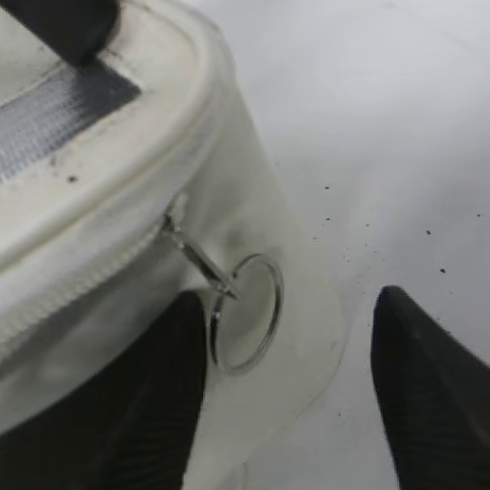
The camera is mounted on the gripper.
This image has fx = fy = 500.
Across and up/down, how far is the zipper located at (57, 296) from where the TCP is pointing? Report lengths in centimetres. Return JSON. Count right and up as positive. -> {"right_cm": -3.7, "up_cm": 3.0}
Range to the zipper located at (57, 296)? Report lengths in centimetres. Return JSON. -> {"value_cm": 8.0}
